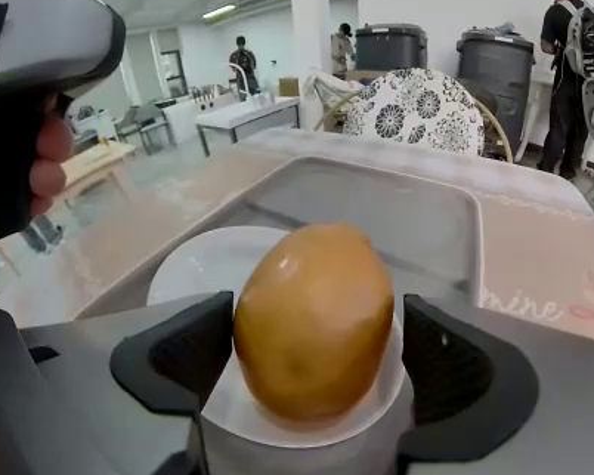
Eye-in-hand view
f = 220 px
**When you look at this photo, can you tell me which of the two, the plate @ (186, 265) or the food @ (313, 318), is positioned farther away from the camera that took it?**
That's the plate.

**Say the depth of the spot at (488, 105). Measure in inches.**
It's roughly 37.9 inches from the lens.

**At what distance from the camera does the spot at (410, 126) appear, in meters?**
The spot at (410, 126) sits about 0.525 meters away.

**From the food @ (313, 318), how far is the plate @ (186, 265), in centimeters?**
Close to 12.9 centimeters.

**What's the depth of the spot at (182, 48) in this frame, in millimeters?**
3778 millimeters, roughly.

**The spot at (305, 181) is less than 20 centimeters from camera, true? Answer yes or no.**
no

